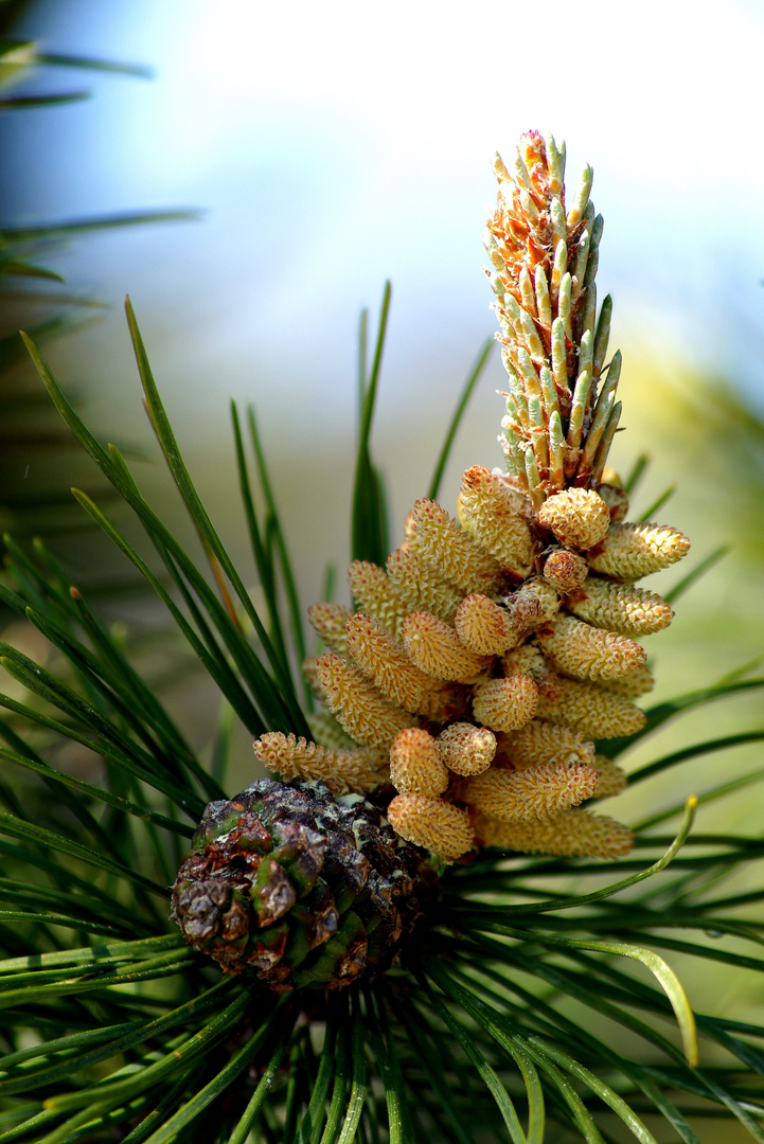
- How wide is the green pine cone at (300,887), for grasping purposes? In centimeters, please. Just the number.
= 3.0
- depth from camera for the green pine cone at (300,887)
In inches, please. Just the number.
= 6.8
